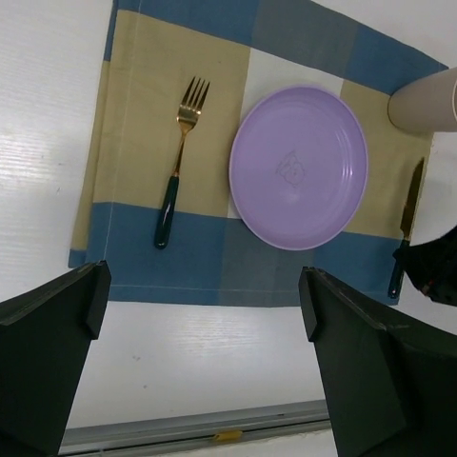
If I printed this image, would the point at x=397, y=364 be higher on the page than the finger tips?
No.
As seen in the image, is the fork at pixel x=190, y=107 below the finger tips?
No.
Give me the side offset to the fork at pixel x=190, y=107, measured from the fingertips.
Left by 2.6 centimeters.
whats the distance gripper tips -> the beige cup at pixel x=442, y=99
42.8 centimeters.
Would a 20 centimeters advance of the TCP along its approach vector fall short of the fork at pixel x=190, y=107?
Yes.
